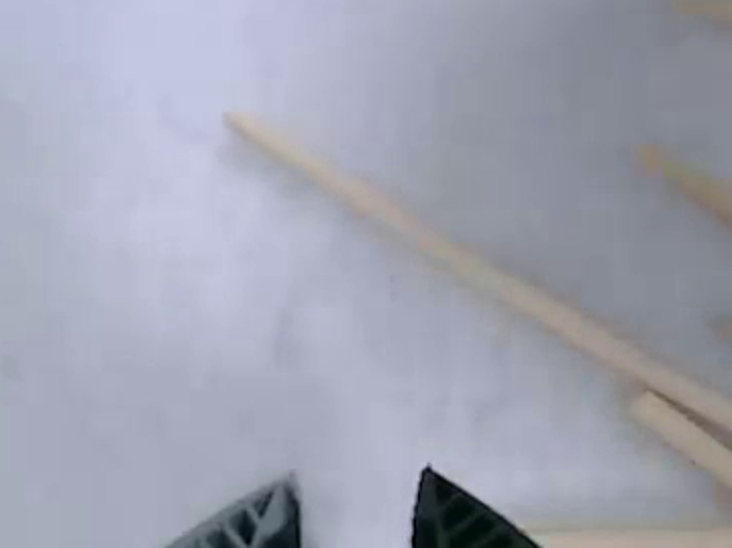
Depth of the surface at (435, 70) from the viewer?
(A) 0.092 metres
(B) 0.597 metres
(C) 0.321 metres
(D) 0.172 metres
D
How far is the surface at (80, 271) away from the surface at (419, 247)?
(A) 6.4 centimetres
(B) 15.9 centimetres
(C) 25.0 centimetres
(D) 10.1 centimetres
A
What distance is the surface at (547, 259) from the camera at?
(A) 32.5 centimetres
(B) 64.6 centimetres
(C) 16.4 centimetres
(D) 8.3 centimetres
C
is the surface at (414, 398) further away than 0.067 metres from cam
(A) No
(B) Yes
B
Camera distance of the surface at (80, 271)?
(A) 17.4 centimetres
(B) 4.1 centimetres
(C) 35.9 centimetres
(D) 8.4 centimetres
A
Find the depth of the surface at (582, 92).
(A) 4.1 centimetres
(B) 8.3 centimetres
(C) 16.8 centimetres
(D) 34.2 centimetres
C
